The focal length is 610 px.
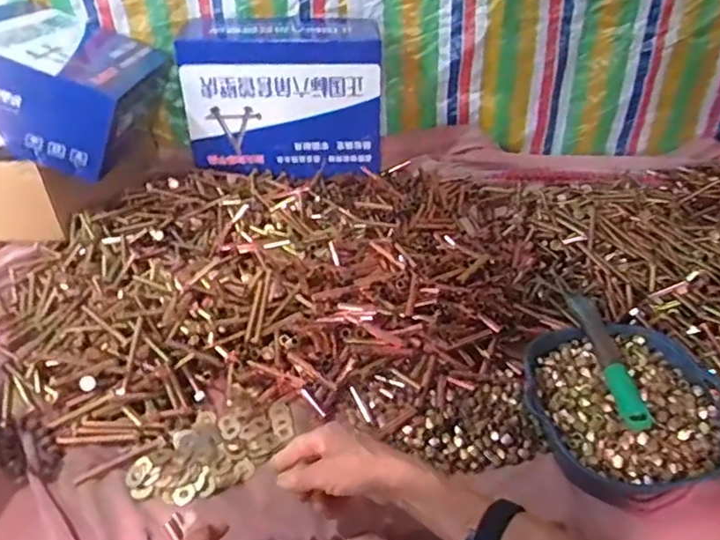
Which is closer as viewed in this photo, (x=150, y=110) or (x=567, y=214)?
(x=567, y=214)

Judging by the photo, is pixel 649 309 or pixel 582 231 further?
pixel 582 231

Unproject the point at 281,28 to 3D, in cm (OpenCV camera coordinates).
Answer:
(-15.6, -48.2, 120.1)

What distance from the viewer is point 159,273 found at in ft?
2.939

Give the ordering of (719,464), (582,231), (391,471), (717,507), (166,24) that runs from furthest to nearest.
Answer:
(166,24) → (582,231) → (717,507) → (719,464) → (391,471)

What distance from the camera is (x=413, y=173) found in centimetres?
136.2

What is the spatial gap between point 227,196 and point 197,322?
370 mm

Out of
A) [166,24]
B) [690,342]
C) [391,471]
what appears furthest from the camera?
[166,24]

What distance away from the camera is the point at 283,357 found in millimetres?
841

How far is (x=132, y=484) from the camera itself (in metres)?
0.718

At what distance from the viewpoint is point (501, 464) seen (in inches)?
28.84

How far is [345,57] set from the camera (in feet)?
3.875

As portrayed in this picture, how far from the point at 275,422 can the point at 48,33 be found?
819 millimetres

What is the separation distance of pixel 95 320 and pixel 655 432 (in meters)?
0.718

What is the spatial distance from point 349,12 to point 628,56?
0.673 m

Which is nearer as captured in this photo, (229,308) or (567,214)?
(229,308)

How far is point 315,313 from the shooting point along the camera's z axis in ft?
2.832

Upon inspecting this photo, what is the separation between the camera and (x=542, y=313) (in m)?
0.944

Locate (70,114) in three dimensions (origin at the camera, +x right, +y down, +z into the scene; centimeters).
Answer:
(-46.9, -25.2, 100.0)

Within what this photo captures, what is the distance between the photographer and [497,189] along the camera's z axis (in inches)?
50.24

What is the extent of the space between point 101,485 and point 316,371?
27.8cm

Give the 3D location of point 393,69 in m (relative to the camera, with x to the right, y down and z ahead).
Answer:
(0.076, -0.455, 1.355)

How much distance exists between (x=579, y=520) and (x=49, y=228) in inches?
38.15
